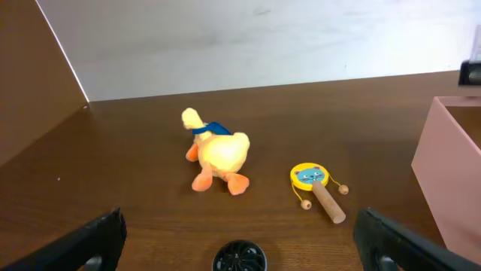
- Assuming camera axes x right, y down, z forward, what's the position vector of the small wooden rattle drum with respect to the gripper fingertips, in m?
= (0.093, 0.017, 0.234)
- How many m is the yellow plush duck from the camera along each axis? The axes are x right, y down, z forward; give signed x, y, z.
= (-0.030, 0.019, 0.335)
